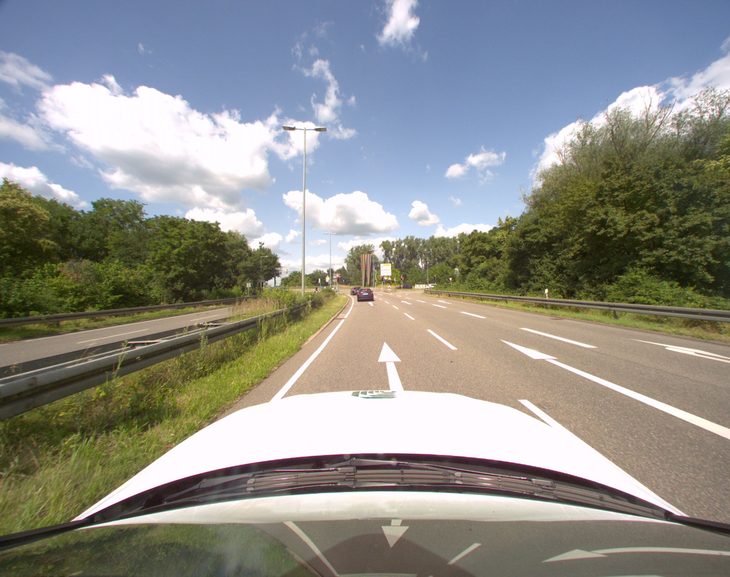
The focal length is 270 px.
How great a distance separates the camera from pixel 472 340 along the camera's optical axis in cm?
754

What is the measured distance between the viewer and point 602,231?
46.7 feet

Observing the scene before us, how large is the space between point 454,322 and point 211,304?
91.2 feet

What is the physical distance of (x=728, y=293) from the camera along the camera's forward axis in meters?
12.1

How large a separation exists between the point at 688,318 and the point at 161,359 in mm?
13918

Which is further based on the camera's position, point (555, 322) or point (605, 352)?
point (555, 322)

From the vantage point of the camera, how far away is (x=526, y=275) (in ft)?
70.8

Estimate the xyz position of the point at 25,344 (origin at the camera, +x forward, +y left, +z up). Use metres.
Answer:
(9.26, 11.69, -1.94)

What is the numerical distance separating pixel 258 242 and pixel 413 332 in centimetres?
6335

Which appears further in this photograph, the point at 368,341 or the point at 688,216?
the point at 688,216

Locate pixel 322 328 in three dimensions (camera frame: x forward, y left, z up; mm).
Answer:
(10135, 1749, -1520)

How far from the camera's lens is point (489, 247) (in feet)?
139

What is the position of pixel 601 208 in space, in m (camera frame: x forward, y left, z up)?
(16.13, -13.67, 4.60)

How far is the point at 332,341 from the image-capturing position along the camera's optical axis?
25.8 feet

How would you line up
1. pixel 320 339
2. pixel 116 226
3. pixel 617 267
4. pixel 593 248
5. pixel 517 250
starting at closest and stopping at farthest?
pixel 320 339, pixel 617 267, pixel 593 248, pixel 517 250, pixel 116 226

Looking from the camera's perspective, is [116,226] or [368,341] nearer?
[368,341]

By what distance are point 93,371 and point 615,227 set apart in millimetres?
18951

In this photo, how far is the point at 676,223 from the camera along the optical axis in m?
11.8

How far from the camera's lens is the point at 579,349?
643cm

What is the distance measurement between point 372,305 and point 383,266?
36.0 metres

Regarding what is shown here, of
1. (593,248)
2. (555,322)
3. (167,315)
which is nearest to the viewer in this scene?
(555,322)

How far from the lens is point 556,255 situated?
1920 cm

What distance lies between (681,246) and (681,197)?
2483 millimetres
